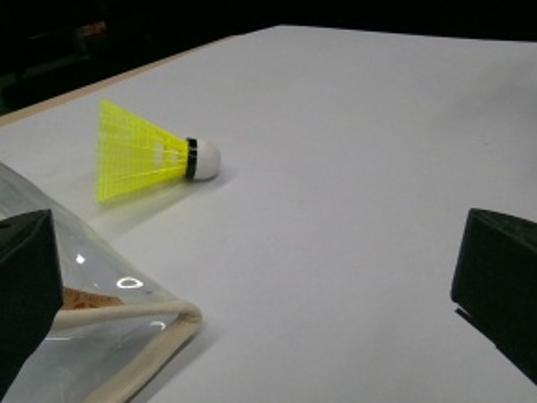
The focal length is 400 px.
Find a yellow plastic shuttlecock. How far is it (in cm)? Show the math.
Location: (147, 156)
Opposite edges: (97, 151), (218, 151)
Apparent size = 218 − 97 = 121 px
Actual size ≈ 7.7 cm
Depth = focal length × actual size ÷ apparent size = 400 × 7.7 ÷ 121 = 25.5 cm
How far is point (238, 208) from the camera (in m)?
0.24
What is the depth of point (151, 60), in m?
1.36
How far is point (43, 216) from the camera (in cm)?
8.9
